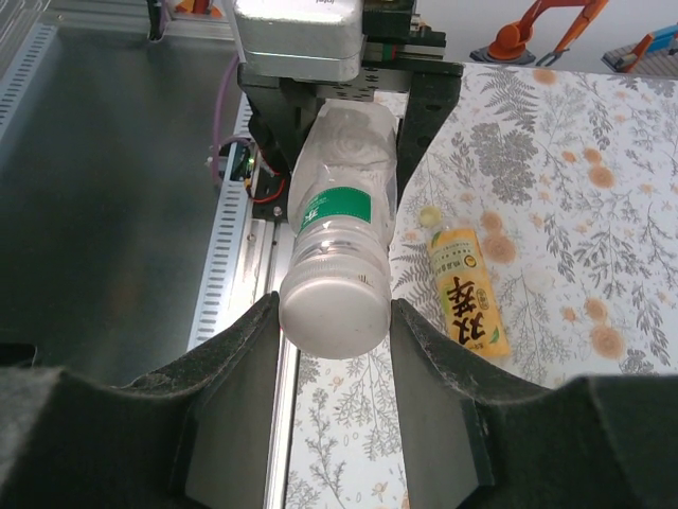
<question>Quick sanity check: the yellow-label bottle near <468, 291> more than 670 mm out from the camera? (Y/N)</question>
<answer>N.</answer>
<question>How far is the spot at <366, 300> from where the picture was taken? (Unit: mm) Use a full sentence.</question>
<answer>Measured from the camera, the spot at <366, 300> is 136 mm away.</answer>
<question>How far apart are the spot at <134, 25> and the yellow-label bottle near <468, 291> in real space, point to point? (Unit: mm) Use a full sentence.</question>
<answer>The distance from the spot at <134, 25> to the yellow-label bottle near <468, 291> is 726 mm.</answer>
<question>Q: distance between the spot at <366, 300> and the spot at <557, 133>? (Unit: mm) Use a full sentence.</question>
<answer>Taking depth into account, the spot at <366, 300> and the spot at <557, 133> are 664 mm apart.</answer>
